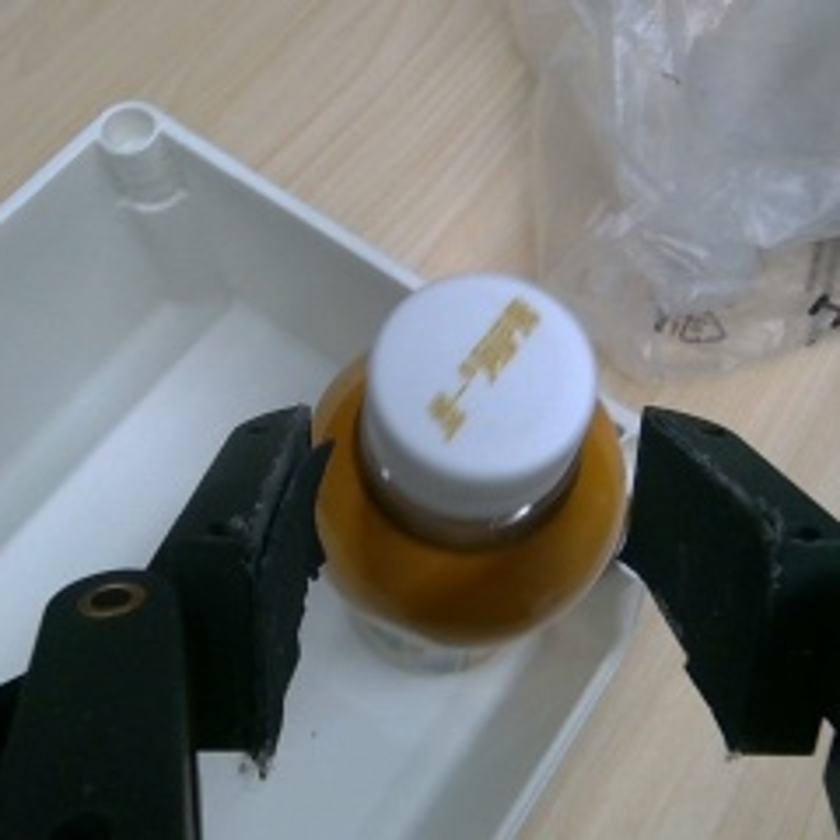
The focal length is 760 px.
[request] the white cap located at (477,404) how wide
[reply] 2.8 cm.
